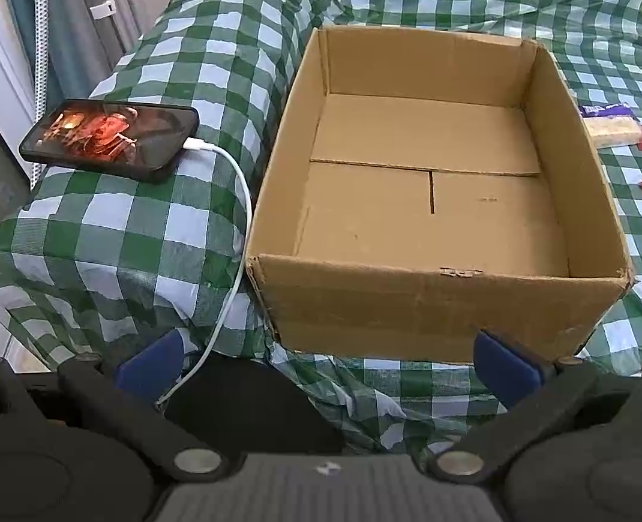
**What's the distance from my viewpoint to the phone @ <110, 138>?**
313mm

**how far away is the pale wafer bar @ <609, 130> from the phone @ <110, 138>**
585mm

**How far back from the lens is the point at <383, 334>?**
348mm

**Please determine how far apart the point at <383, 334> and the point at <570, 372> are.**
264mm

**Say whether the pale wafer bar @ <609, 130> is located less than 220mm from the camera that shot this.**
No

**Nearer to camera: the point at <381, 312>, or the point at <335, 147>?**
The point at <381, 312>

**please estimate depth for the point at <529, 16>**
621mm

